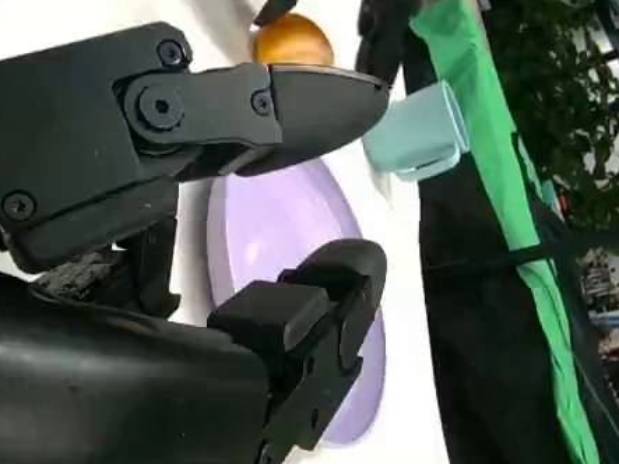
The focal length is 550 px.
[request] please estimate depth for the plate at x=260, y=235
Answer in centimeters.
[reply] 33.5 centimeters
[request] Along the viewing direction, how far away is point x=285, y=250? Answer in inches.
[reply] 14.0 inches
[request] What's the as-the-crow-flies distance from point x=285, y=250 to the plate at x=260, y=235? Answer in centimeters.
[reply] 2.8 centimeters
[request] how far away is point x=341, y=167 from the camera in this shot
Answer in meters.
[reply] 0.488 meters
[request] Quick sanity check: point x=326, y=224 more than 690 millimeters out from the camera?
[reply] nope
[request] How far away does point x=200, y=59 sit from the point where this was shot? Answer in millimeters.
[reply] 331 millimeters
